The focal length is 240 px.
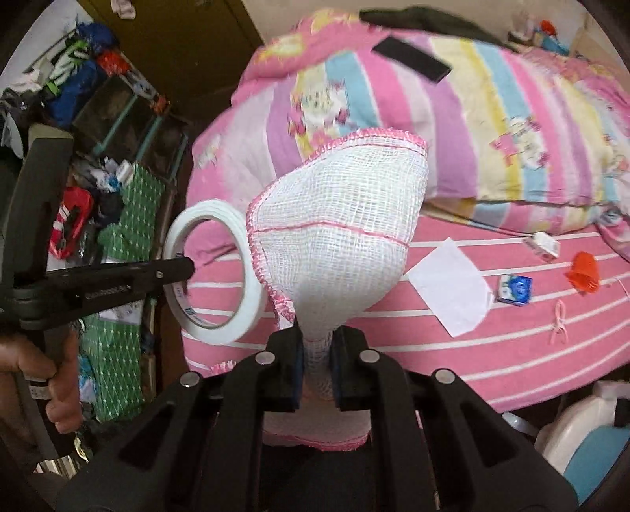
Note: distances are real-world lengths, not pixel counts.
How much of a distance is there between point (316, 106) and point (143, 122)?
1.576 m

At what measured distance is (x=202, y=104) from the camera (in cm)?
151.3

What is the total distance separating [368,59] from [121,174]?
127.1cm

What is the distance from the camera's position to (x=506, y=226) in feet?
1.234

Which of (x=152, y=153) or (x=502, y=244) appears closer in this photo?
(x=502, y=244)

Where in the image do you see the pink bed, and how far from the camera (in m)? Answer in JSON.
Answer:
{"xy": [453, 355], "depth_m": 0.357}

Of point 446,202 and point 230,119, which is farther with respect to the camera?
point 230,119

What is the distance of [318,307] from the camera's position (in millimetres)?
89

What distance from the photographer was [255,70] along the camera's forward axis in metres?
0.537

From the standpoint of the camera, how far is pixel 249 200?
448 mm

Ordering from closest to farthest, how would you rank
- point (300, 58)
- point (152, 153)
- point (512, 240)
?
point (512, 240), point (300, 58), point (152, 153)

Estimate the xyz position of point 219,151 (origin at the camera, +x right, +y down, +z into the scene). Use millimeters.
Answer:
(-206, -218, 460)

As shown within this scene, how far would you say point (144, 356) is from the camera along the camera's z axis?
93.1 cm

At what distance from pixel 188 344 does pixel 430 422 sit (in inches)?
24.09

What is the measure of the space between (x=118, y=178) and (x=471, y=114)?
1.485 m

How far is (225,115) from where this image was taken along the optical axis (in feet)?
1.790

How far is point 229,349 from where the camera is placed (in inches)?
18.52

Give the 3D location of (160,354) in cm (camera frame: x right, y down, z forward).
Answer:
(-85.4, 55.9, 105.6)
